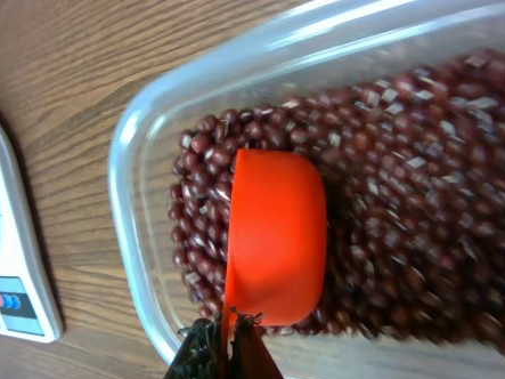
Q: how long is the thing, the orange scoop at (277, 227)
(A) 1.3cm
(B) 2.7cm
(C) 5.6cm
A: (C)
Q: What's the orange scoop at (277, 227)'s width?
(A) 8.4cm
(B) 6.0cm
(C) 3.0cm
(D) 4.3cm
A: (C)
